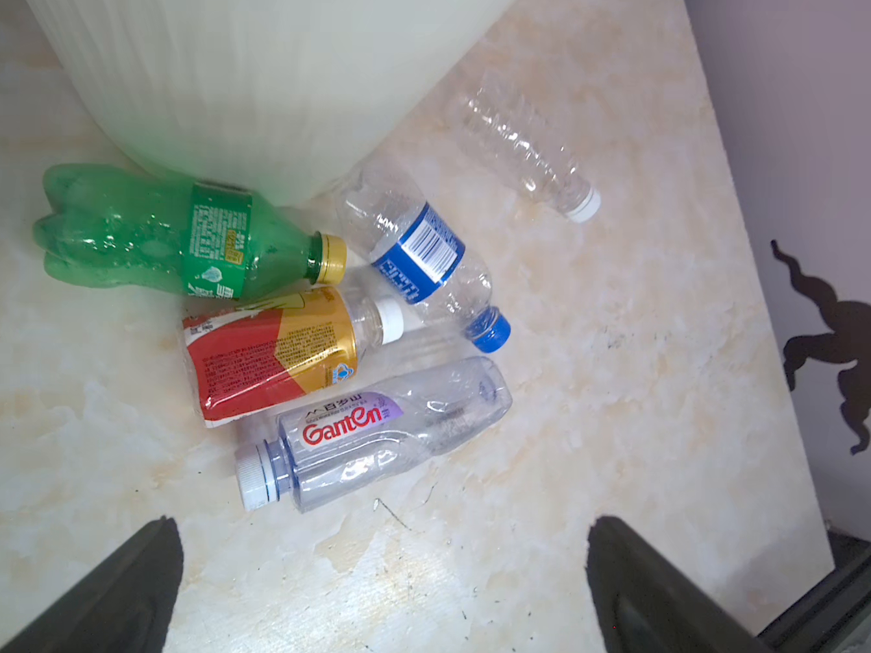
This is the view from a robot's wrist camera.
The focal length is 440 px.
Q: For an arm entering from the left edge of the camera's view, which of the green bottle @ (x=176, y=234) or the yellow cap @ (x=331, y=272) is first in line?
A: the green bottle
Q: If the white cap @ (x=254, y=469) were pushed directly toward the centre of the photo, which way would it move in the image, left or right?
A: right
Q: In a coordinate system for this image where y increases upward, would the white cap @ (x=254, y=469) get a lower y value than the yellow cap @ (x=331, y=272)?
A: yes
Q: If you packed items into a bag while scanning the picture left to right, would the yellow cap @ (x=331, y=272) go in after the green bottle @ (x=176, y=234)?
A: yes
